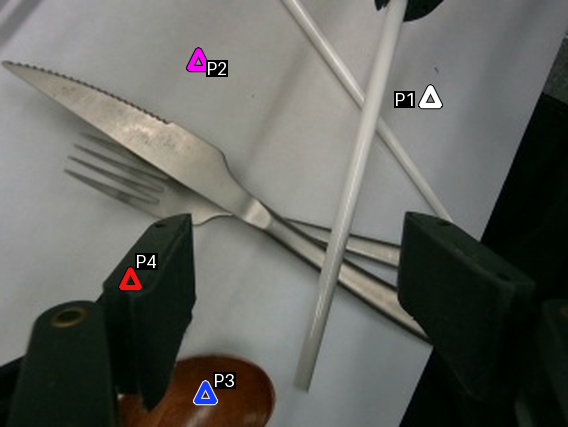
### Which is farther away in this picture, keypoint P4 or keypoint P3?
keypoint P3

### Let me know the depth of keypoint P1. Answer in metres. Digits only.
0.20

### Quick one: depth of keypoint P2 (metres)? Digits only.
0.19

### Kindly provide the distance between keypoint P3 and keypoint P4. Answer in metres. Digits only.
0.10

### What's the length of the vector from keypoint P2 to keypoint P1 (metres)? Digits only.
0.12

